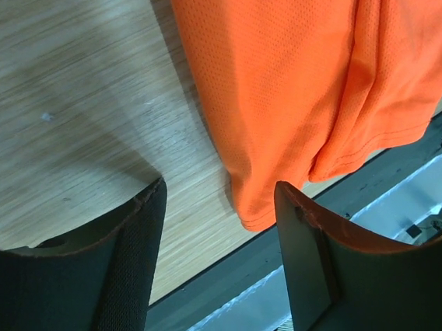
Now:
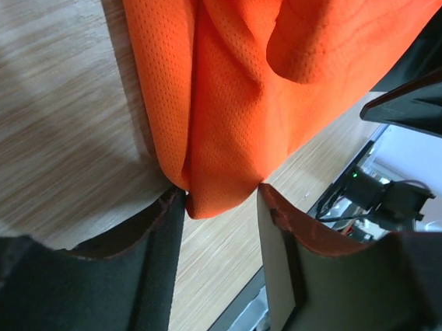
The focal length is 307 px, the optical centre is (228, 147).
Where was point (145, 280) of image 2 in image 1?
on the gripper
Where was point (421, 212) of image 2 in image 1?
out of view
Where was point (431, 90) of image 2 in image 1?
out of view
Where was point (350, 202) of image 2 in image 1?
out of view
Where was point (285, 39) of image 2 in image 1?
moved
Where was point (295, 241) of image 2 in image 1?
on the gripper
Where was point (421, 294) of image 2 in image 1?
on the gripper
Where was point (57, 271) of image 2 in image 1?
on the gripper
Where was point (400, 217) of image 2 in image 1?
out of view
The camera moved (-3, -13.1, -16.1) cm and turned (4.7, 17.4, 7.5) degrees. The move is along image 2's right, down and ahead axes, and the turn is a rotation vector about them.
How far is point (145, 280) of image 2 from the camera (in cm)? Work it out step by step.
In image 1: it moves with the camera, so can't triangulate
Estimated depth ≈ 6.8 cm
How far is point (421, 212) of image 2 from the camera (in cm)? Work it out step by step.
In image 1: out of view, so can't triangulate
Estimated depth ≈ 49.2 cm
